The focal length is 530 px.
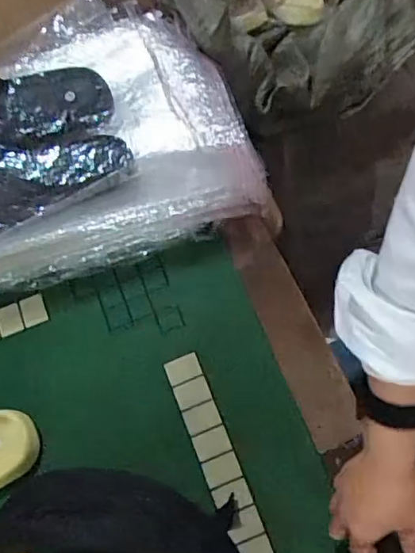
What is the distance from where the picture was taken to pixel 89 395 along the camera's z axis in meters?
0.605

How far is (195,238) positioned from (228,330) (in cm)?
11.9

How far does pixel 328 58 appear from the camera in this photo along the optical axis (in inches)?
32.80

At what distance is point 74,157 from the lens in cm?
62.6

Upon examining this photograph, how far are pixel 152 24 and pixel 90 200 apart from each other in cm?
28.2

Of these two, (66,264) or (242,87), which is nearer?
(66,264)

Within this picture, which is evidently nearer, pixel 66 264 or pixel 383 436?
pixel 383 436

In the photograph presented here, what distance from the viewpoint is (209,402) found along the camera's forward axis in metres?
0.583

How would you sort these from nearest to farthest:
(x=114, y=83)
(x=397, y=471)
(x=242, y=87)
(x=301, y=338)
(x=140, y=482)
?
(x=397, y=471) → (x=140, y=482) → (x=301, y=338) → (x=114, y=83) → (x=242, y=87)

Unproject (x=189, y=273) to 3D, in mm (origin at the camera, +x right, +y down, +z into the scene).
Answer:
(-20, -1, 640)

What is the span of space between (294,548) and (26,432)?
0.313 metres

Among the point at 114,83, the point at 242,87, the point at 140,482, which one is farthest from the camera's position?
the point at 242,87

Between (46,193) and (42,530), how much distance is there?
1.169ft

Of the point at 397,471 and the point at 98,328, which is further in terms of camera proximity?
the point at 98,328

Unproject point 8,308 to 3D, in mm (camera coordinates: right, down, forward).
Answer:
(-236, 41, 652)

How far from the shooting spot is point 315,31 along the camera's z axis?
860mm

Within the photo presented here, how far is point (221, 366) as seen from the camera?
0.599 m

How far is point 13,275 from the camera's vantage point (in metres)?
0.621

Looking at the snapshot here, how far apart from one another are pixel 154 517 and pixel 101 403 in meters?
0.143

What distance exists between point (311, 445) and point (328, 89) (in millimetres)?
577

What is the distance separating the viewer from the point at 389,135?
94.1cm

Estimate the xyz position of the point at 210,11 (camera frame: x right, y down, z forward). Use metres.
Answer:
(0.007, -0.345, 0.748)

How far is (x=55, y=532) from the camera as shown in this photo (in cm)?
50.3
